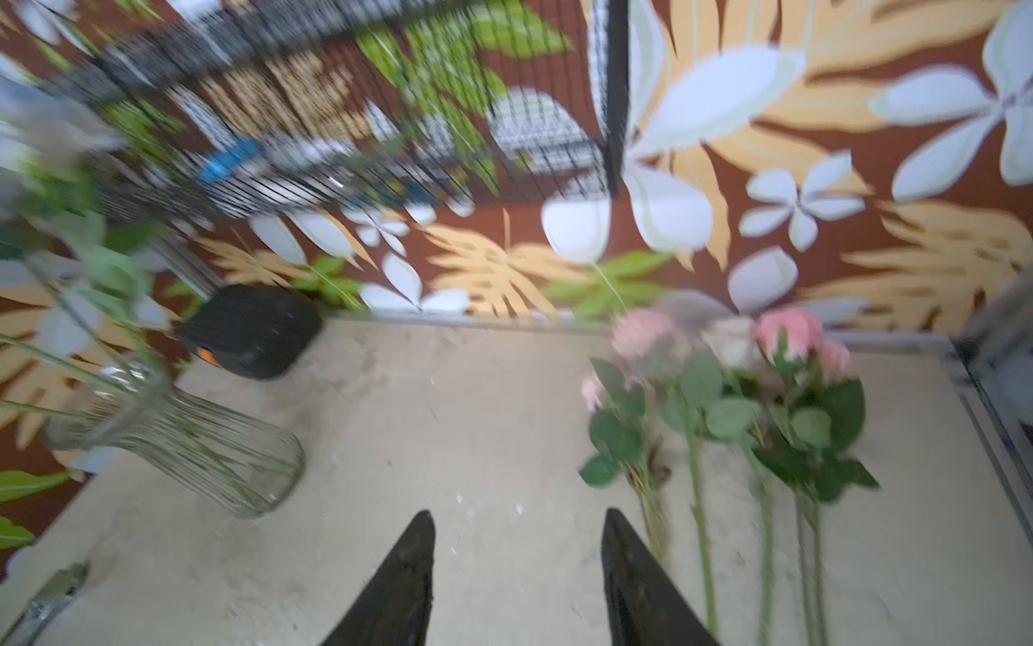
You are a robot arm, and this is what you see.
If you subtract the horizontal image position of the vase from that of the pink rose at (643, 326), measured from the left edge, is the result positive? Yes.
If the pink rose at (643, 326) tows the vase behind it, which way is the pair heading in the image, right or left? Right.
